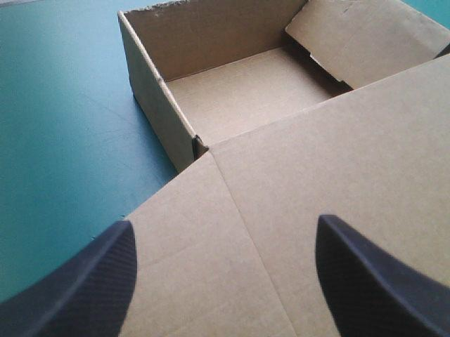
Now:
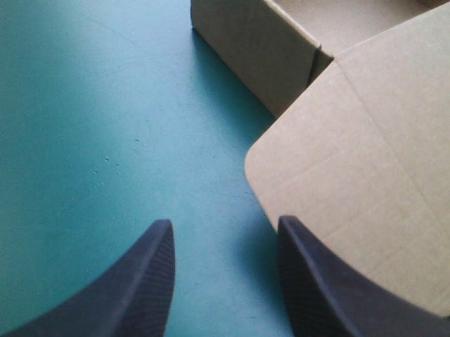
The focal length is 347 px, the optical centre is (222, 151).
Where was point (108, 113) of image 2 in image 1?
[96, 190]
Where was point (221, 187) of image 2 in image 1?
hidden
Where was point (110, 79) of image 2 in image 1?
[98, 155]
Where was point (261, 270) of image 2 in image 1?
out of view
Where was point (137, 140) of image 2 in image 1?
[124, 216]
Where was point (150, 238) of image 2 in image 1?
on the gripper
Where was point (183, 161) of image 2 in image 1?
hidden
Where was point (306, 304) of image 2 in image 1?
on the gripper
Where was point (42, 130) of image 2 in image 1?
[31, 211]
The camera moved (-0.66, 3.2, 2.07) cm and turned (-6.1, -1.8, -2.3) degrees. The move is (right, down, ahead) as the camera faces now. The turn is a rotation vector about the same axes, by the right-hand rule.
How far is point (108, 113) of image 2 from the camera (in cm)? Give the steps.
In image 1: (96, 190)
Lens distortion: small
With the camera's turn undone = (96, 190) rotated by (6.1, 1.8, 2.3) degrees = (108, 148)
Shift in y = 148 - 113 = 35 px
Pixels from centre = 148 - 151 = -3 px
Depth = (focal length * move down - pixels from centre * move ahead) / shift = (347 * 3.2 - (-3) * 2.07) / 35 = (1110.4 - (-6.21)) / 35 = 1116.61 / 35 = 31.9 cm
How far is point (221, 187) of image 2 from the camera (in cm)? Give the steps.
In image 1: hidden, so can't triangulate
Depth by eye ≈ 28.4 cm
